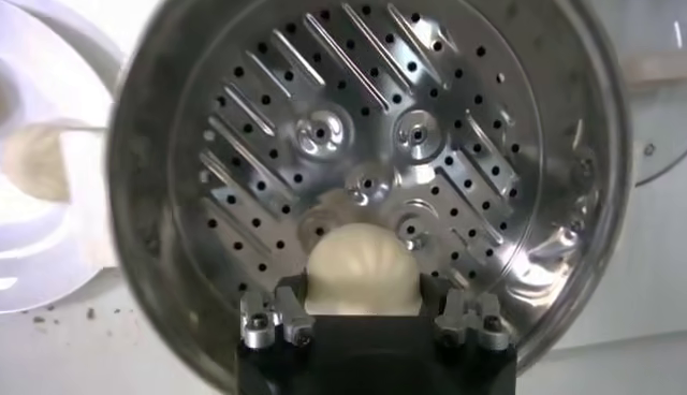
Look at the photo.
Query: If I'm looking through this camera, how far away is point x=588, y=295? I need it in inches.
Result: 8.8 inches
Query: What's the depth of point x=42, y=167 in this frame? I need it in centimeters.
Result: 36.0 centimeters
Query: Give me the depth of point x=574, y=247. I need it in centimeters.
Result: 23.7 centimeters
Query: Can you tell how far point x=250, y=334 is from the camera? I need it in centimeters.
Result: 14.0 centimeters
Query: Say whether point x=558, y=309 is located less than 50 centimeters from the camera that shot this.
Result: yes
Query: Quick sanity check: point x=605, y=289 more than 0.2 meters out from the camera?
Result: yes
